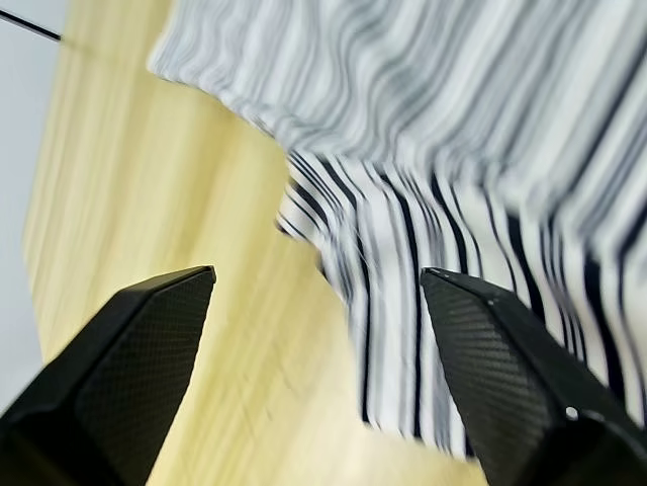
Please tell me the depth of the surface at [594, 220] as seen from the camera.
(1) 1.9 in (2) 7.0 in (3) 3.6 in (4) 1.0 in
(3)
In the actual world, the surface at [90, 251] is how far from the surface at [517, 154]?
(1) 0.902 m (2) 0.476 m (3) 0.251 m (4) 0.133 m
(2)
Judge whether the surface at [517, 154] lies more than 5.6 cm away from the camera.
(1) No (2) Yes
(2)
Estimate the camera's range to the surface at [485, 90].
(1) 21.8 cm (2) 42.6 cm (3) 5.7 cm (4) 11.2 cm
(4)
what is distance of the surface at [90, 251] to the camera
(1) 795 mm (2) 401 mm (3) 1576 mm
(2)
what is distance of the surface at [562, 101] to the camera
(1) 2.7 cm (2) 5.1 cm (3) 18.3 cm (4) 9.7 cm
(4)
